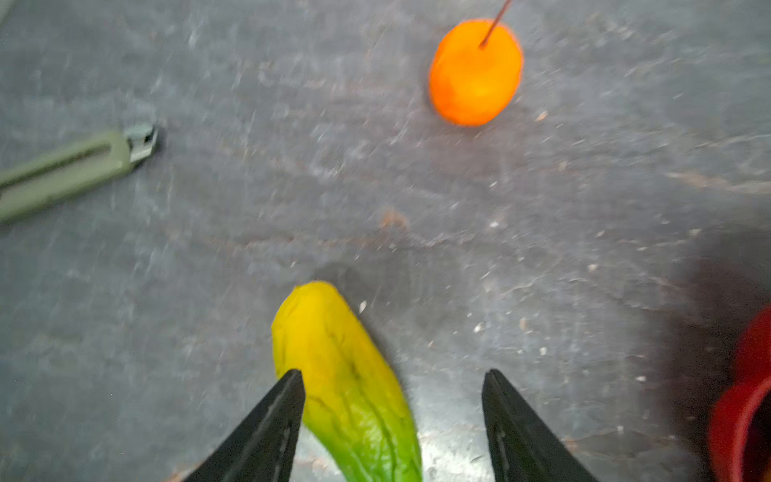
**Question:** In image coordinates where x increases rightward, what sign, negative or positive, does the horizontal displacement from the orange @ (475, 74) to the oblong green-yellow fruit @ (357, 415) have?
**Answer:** Negative.

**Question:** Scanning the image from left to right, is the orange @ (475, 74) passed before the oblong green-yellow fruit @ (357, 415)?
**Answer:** No.

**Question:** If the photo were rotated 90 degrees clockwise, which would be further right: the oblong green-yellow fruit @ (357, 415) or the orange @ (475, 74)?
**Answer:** The orange.

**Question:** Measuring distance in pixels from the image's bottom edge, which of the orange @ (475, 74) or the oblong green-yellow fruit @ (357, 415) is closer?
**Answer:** The oblong green-yellow fruit.

